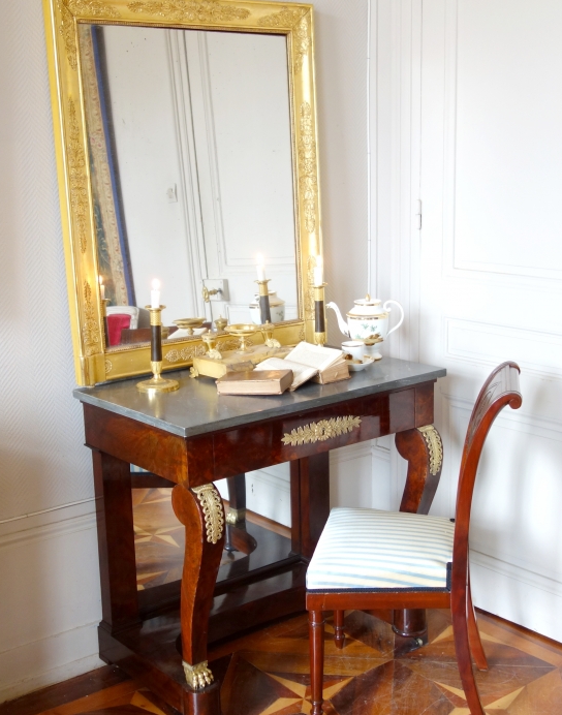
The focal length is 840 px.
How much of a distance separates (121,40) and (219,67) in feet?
1.06

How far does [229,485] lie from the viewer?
2678mm

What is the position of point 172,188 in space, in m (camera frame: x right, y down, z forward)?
(-0.31, -0.48, 2.39)

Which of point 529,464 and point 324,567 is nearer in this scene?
point 324,567

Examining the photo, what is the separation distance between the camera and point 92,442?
232 cm

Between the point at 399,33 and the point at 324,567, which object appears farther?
the point at 399,33

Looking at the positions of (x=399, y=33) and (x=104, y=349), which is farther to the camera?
(x=399, y=33)

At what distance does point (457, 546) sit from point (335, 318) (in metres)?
1.13

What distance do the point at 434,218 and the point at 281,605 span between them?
4.42 ft

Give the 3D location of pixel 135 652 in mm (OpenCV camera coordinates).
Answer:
(-408, 828, 2343)

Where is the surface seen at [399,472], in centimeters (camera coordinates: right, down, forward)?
(43, 42, 307)

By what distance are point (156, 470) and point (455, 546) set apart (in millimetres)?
757

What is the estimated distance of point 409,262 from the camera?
2872mm

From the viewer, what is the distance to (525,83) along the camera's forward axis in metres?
2.42

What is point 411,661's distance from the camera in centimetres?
247

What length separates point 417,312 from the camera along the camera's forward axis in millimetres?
2877

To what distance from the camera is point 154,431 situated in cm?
207

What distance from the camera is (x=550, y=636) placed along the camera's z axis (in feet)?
8.49

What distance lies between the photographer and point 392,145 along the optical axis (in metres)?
2.86

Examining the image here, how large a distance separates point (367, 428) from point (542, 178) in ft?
2.89

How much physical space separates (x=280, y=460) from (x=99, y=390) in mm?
539
